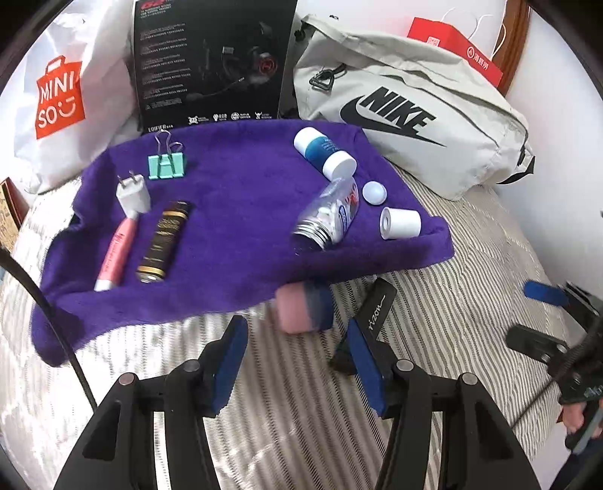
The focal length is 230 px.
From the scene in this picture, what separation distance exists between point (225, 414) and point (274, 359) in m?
0.049

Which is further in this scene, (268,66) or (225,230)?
(268,66)

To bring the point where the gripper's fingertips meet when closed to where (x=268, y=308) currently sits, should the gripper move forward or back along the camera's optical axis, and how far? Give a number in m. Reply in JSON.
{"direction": "forward", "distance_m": 0.029}

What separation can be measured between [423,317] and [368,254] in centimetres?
8.0

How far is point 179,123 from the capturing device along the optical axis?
26.3cm

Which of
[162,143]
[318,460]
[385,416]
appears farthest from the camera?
[162,143]

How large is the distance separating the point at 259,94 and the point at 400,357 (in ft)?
1.168

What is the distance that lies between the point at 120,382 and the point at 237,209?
169mm

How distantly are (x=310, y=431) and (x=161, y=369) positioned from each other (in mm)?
105

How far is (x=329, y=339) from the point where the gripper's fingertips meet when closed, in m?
0.038

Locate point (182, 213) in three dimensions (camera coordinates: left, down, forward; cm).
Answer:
(9.8, -4.1, 17.6)

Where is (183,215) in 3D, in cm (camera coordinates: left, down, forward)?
(9.7, -3.9, 17.6)

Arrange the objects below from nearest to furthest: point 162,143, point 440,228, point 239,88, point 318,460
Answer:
point 318,460
point 440,228
point 162,143
point 239,88

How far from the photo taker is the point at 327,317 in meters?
0.144

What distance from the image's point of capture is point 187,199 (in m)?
0.197

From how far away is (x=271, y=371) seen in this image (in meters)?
0.136

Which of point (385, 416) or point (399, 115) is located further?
point (399, 115)

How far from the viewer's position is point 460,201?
29.8 centimetres

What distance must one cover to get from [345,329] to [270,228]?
0.102 m

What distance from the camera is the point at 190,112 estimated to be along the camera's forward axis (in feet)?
0.833

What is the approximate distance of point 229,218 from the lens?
7.56 inches

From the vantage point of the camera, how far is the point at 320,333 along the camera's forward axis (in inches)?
6.11

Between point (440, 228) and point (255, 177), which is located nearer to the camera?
point (440, 228)

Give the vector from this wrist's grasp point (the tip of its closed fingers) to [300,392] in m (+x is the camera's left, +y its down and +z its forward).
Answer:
(-0.002, 0.048, 0.001)

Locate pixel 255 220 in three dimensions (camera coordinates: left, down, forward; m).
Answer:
(0.037, -0.035, 0.195)

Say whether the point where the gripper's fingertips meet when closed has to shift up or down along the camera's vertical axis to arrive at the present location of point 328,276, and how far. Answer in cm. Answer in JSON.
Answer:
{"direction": "up", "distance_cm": 2.5}

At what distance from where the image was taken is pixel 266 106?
0.936ft
